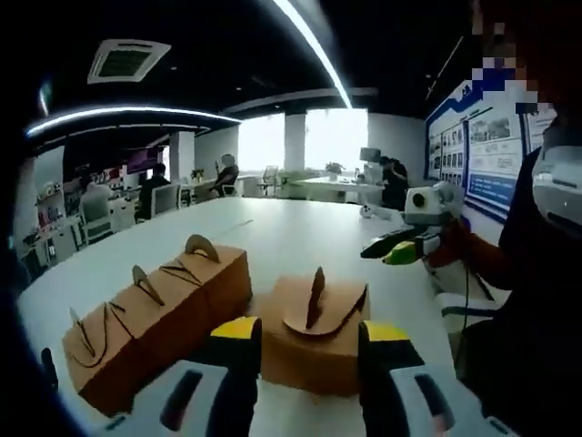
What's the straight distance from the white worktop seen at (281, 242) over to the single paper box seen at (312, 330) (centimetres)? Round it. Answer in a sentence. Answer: The vector from the white worktop seen at (281, 242) to the single paper box seen at (312, 330) has a length of 40 centimetres.
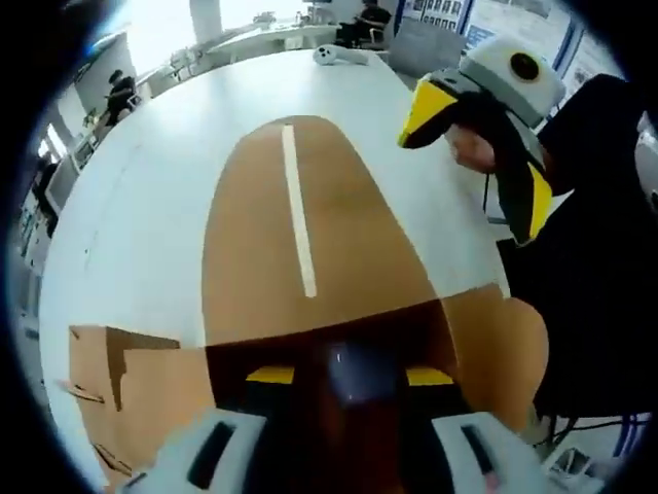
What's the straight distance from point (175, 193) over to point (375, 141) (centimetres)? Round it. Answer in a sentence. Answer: The vector from point (175, 193) to point (375, 141) has a length of 26 centimetres.
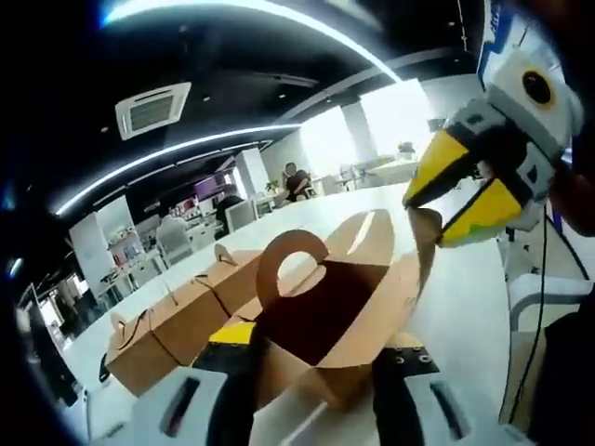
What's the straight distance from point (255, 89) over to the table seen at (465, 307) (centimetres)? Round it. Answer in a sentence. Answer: The vector from point (255, 89) to the table seen at (465, 307) has a length of 356 centimetres.
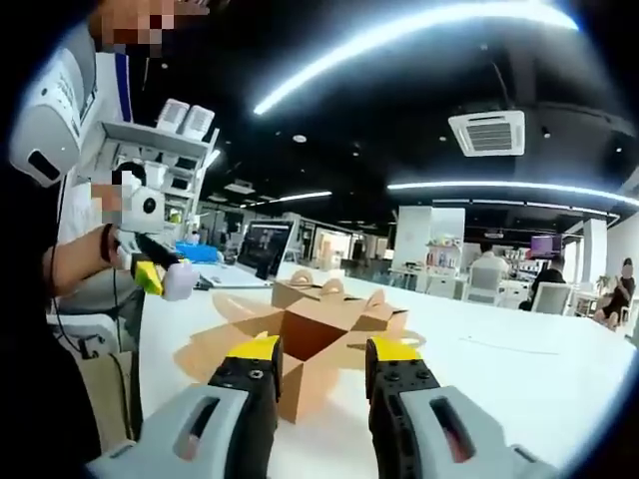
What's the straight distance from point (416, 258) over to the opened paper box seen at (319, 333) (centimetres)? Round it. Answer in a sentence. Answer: The vector from point (416, 258) to the opened paper box seen at (319, 333) has a length of 494 centimetres.
